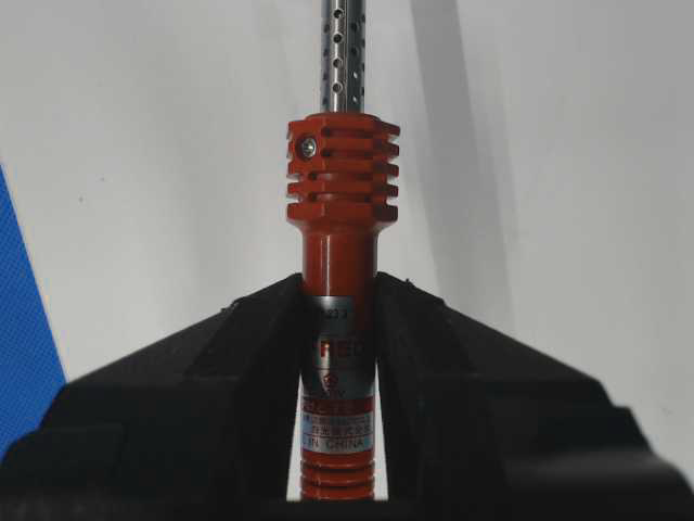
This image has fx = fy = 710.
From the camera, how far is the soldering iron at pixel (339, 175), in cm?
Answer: 14.5 cm.
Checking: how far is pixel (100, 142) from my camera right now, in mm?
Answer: 200 mm.
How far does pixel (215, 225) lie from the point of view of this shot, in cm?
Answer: 20.8 cm.
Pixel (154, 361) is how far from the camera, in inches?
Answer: 3.6 in.
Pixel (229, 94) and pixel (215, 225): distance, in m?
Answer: 0.038 m.
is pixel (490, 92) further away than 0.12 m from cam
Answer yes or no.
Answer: Yes.
